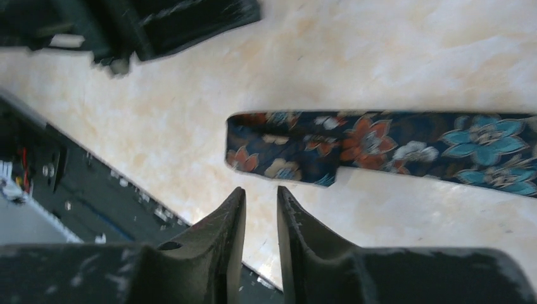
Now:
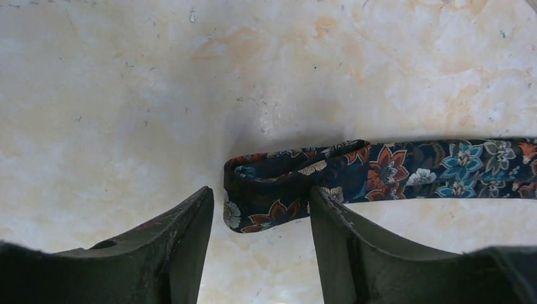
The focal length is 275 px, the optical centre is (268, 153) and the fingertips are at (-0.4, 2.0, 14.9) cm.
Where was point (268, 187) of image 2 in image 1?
[238, 133]
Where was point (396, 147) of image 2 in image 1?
[377, 117]
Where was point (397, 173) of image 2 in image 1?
[381, 144]
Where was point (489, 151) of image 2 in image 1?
[534, 129]
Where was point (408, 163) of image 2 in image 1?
[395, 133]
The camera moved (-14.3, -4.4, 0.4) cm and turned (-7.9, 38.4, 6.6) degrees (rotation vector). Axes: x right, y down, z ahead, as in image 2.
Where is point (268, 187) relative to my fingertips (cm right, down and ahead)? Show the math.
Match in image 1: (238, 133)
Lens distortion: small
With the camera's turn undone = (238, 133) rotated by (7.9, -38.4, -6.6) degrees = (-14, 96)
Disparity in x = -14 − 268 = -282 px
Pixels from centre = -14 − 268 = -282 px
Depth = (focal length × move right − pixels from centre × move ahead) ÷ disparity = (275 × (-14.3) − (-282) × 0.4) ÷ (-282) = (-3932.5 − (-112.8)) ÷ (-282) = -3819.7 ÷ (-282) = 13.5 cm
Right of the camera = (x − centre x) × depth ÷ focal length = (268 − 268) × 13.5 ÷ 275 = 0.0 cm
Down from the camera = (y − centre y) × depth ÷ focal length = (187 − 153) × 13.5 ÷ 275 = 1.7 cm
From the fingertips = (right, down, depth) − fingertips = (0.0, 1.7, 13.5) − (-0.4, 2.0, 14.9) = (0.4, -0.3, -1.4) cm
Would the fingertips close on that exact spot? maybe
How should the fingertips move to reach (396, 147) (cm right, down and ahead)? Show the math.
Match in image 1: (377, 117)
Lens distortion: small
With the camera's turn undone = (377, 117) rotated by (7.9, -38.4, -6.6) degrees = (178, 76)
Disparity in x = 178 − 396 = -218 px
Pixels from centre = 178 − 268 = -90 px
Depth = (focal length × move right − pixels from centre × move ahead) ÷ disparity = (275 × (-14.3) − (-90) × 0.4) ÷ (-218) = (-3932.5 − (-36)) ÷ (-218) = -3896.5 ÷ (-218) = 17.9 cm
Right of the camera = (x − centre x) × depth ÷ focal length = (396 − 268) × 17.9 ÷ 275 = 8.3 cm
Down from the camera = (y − centre y) × depth ÷ focal length = (147 − 153) × 17.9 ÷ 275 = -0.4 cm
From the fingertips = (right, down, depth) − fingertips = (8.3, -0.4, 17.9) − (-0.4, 2.0, 14.9) = (8.7, -2.4, 3.0) cm
Would the fingertips close on that exact spot? no
